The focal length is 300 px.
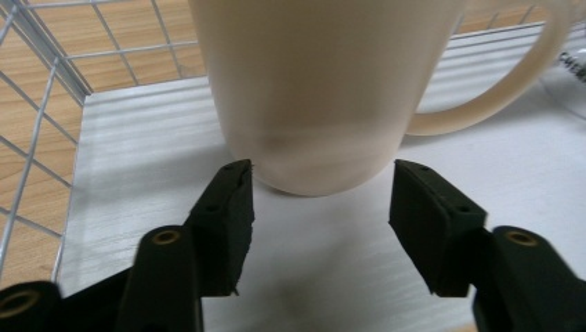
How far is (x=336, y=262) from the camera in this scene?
12.1cm

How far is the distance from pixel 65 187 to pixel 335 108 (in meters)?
0.15

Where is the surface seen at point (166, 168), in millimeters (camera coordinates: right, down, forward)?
(-60, 1, 142)

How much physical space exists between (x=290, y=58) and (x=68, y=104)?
0.570 feet

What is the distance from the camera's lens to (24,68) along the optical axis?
0.646 ft

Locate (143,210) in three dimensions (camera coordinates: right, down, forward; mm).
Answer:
(-66, 20, 131)

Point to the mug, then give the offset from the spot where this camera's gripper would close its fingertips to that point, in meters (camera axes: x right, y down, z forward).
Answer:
(318,89), offset (-0.003, -0.028, -0.032)

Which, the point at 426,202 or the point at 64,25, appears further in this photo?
the point at 64,25

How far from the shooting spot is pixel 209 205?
0.236 feet

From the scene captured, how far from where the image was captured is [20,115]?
0.18 m

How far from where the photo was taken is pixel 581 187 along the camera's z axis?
138mm

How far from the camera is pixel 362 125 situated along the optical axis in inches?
3.78

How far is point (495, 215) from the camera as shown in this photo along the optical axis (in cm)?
13.1

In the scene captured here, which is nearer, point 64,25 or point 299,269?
point 299,269

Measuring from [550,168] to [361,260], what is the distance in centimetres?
10.6

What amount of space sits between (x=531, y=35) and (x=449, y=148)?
116mm

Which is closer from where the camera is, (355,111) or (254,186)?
(355,111)

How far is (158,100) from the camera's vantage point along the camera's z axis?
0.16 metres
